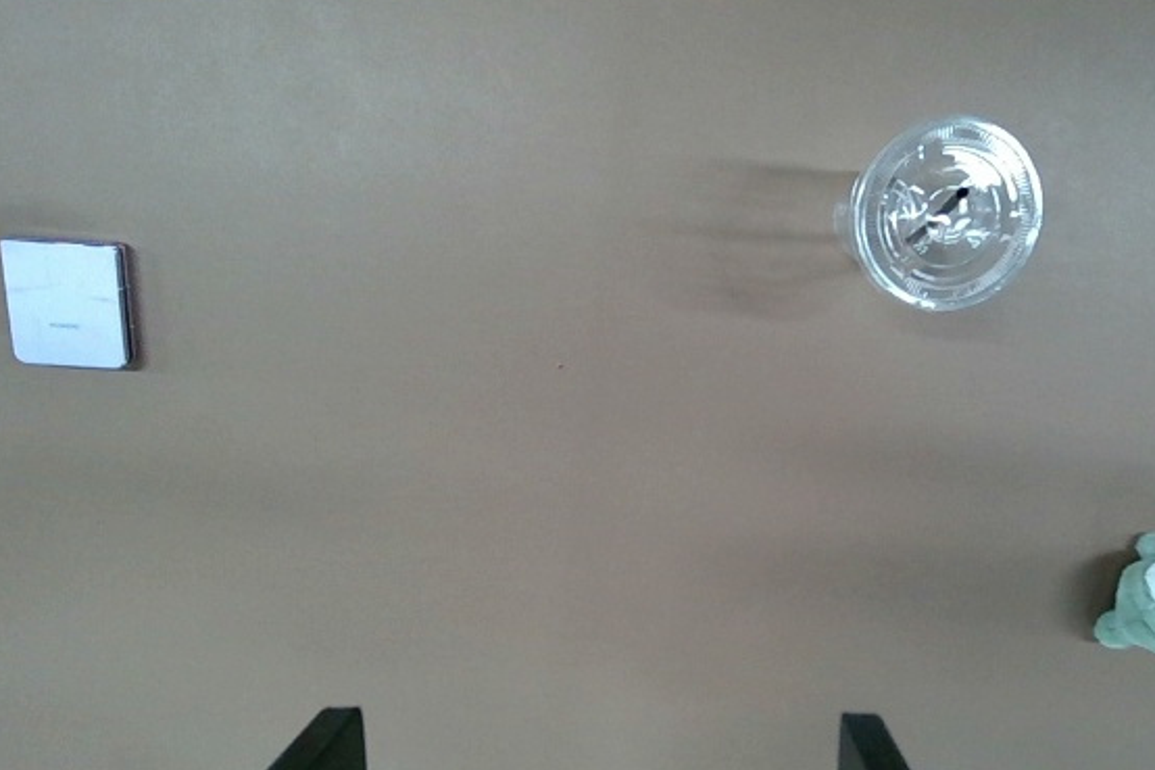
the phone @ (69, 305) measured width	8.1 cm.
